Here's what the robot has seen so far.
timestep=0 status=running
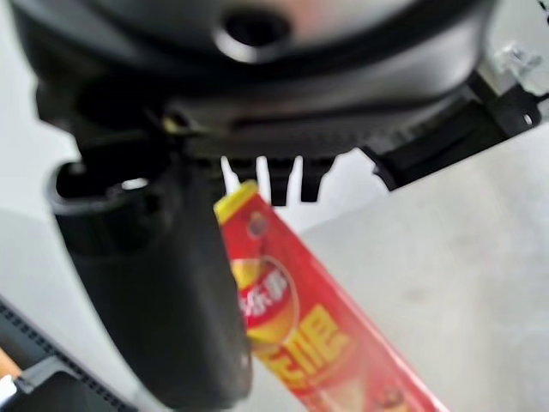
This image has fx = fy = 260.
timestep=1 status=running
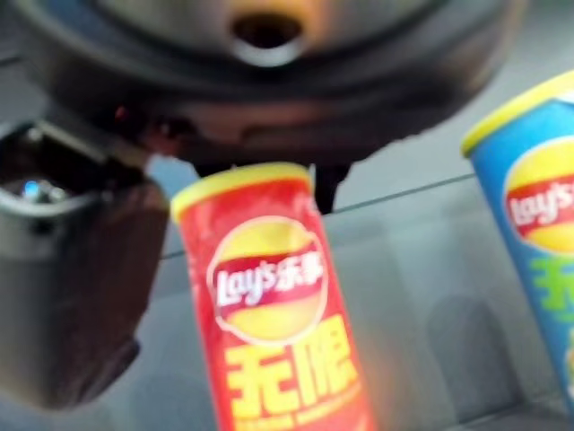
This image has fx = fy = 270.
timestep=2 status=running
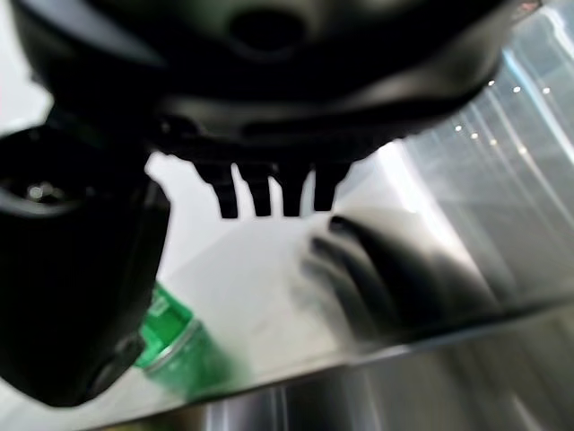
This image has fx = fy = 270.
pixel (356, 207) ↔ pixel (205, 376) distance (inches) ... 5.3
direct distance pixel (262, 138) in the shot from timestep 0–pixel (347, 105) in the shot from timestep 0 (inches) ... 0.8
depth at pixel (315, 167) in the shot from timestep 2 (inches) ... 3.3
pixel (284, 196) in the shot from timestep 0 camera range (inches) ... 6.3
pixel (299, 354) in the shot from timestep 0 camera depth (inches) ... 5.0
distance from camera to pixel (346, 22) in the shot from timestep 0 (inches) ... 1.7
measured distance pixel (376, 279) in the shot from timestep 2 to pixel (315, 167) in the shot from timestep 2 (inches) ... 3.1
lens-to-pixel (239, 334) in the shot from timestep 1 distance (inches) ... 3.9
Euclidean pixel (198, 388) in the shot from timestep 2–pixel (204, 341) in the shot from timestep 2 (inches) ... 0.9
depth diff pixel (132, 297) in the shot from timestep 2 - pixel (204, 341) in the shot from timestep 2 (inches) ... -2.5
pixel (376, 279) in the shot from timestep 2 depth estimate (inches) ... 5.4
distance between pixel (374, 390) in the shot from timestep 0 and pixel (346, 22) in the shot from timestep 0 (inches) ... 5.9
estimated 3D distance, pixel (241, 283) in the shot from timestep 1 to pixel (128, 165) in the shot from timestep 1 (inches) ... 2.2
